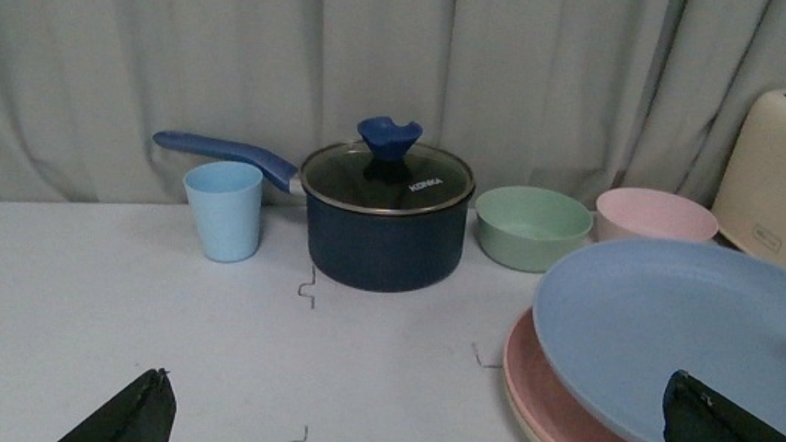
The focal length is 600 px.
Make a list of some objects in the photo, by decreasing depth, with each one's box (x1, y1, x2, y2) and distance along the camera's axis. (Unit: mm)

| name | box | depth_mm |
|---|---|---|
| green bowl | [475, 187, 593, 272] | 675 |
| pink bowl | [596, 187, 718, 241] | 674 |
| light blue cup | [184, 161, 263, 262] | 561 |
| dark blue saucepan | [154, 116, 475, 291] | 512 |

